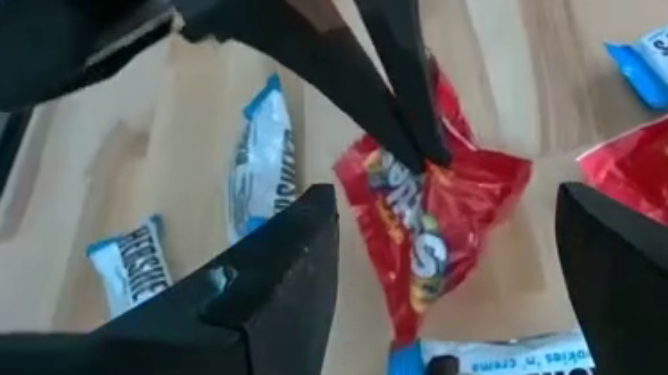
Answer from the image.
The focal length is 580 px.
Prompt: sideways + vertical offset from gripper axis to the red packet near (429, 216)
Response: Left by 0.004 m, down by 0.034 m

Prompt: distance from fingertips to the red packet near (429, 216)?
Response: About 0.068 m

